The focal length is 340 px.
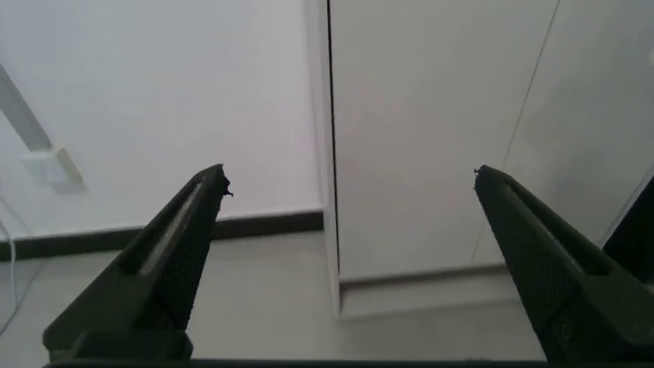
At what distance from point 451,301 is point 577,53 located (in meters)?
0.42

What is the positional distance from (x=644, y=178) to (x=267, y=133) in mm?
553

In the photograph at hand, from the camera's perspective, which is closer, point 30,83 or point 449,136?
point 449,136

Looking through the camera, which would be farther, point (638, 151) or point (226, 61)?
point (226, 61)

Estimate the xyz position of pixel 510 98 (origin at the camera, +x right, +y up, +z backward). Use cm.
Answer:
(19.7, 9.4, -35.1)

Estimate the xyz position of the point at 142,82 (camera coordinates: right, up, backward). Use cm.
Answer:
(-29.1, 16.9, -53.3)

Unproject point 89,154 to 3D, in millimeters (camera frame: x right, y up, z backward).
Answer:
(-420, 59, -594)

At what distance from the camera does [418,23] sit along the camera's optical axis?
29.6 centimetres

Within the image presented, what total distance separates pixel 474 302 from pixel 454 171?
1.044 ft

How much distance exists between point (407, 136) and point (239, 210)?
0.43 meters

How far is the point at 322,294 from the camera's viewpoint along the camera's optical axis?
62.3 cm

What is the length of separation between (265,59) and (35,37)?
0.33m

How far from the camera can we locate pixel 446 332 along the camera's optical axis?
0.56 m

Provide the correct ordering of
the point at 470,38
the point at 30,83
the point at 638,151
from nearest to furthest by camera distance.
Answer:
the point at 470,38 → the point at 638,151 → the point at 30,83

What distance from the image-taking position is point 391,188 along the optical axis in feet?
1.33

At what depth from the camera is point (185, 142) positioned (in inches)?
23.47

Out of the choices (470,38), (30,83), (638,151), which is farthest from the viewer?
(30,83)

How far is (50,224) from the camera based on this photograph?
0.67 meters

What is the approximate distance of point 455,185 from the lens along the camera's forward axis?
0.42 m

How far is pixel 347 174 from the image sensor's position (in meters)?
0.38

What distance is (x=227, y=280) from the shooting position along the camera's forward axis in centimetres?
65.1

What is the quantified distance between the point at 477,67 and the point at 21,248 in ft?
2.94

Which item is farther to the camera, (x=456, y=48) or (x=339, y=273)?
(x=339, y=273)
